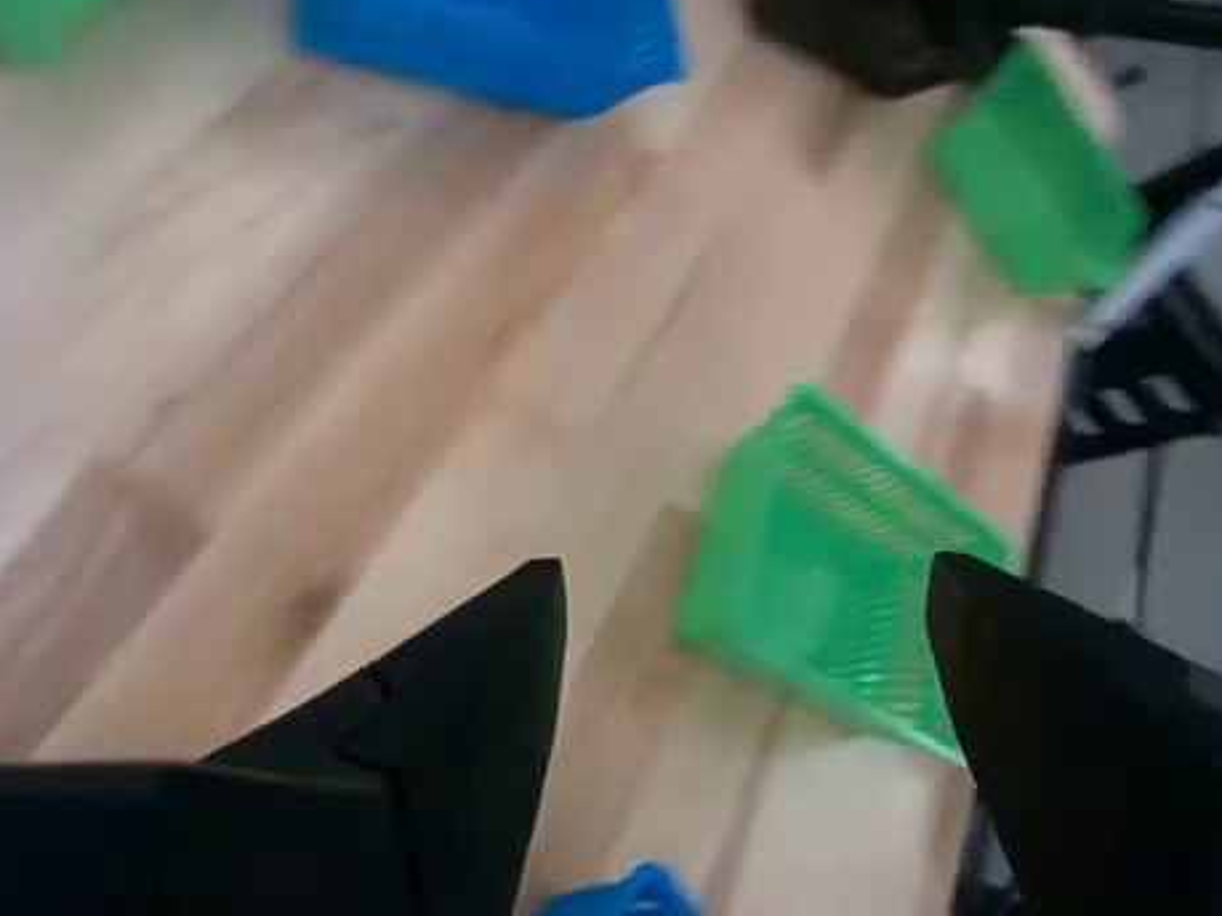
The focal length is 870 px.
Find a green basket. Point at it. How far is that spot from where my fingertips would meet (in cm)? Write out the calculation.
Where the fingertips would meet: pixel (745, 596), depth ≈ 11.0 cm
Green basket: pixel (1044, 195), depth ≈ 56.7 cm
Forward = object depth - fingertip depth = 56.7 - 11.0 = 45.7 cm
Right of the fingertips ≈ 24.0 cm
Down from the fingertips ≈ -18.5 cm
Distance = sqrt(forward^2 + right^2 + down^2) = sqrt(45.7^2 + 24.0^2 + (-18.5)^2) = 54.8 cm
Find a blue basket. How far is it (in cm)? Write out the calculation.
Location: (536, 33)
Opposite edges: (299, 37), (677, 37)
Span in the image = 677 - 299 = 378 px
True span ≈ 14.9 cm
Depth = focal length * true span / span in the image = 870 * 14.9 / 378 = 34.3 cm
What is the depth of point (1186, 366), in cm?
75.9
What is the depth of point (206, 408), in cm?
27.0
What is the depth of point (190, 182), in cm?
28.5
